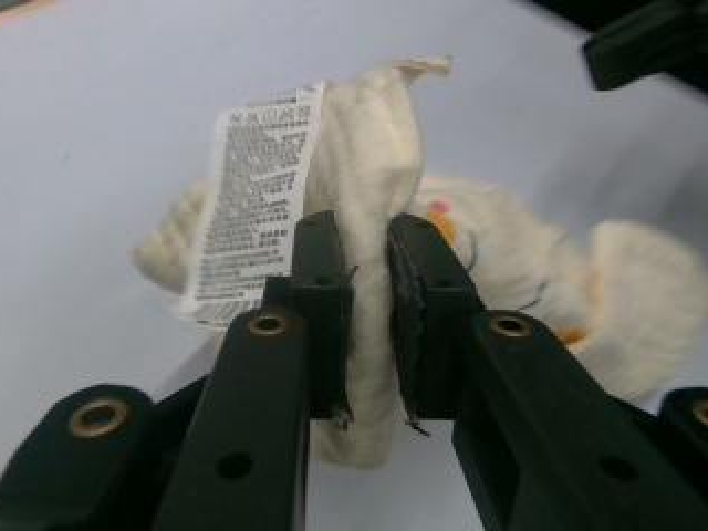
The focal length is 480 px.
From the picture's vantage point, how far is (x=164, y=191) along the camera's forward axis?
0.251 metres

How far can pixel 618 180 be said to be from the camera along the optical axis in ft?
0.993

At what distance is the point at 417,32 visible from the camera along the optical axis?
0.353 m

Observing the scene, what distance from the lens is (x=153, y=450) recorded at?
5.9 cm

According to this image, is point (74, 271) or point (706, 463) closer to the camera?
point (706, 463)

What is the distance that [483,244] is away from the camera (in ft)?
0.487

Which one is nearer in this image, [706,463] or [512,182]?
[706,463]

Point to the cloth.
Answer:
(370, 142)

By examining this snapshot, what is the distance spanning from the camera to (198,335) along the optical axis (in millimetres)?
213

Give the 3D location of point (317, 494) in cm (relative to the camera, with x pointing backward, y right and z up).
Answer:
(-18.7, -1.5, -8.9)

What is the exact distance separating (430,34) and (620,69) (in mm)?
168

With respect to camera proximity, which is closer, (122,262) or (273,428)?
(273,428)

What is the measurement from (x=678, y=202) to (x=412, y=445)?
9.01 inches

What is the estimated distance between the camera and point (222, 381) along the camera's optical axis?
2.49 inches

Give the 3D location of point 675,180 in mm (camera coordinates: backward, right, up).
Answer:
(-310, 202, 54)

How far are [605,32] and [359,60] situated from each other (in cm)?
15.3

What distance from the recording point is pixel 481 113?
1.035ft

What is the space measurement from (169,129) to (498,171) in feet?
0.642
